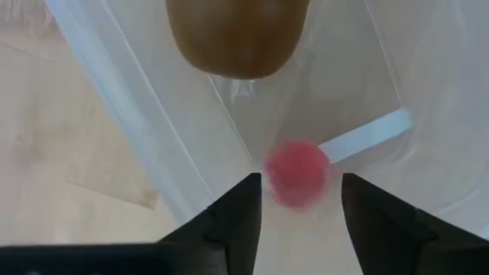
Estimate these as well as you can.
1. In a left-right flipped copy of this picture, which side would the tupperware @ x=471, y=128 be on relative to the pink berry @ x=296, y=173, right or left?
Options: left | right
left
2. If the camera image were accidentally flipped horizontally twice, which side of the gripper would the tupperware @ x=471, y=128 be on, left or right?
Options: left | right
right
